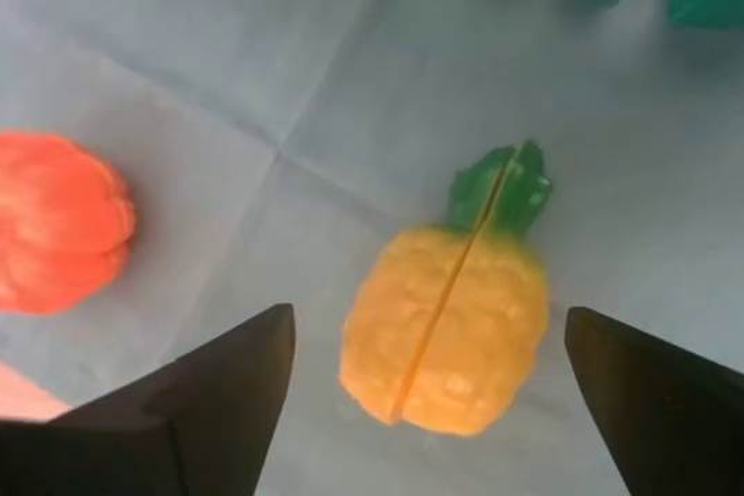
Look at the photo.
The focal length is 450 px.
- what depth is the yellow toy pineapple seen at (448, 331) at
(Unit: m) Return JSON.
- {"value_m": 0.10}
